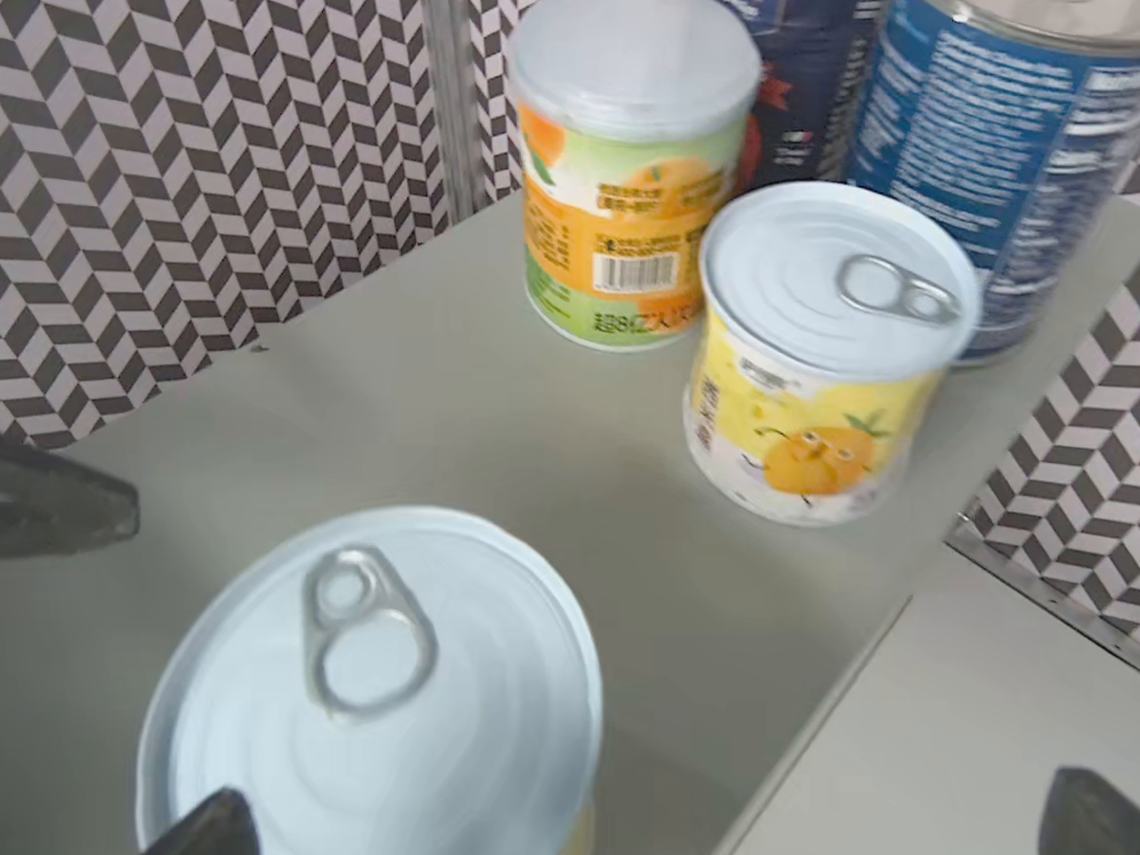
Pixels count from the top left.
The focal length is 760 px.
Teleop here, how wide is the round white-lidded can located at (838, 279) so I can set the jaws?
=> About 6.2 cm.
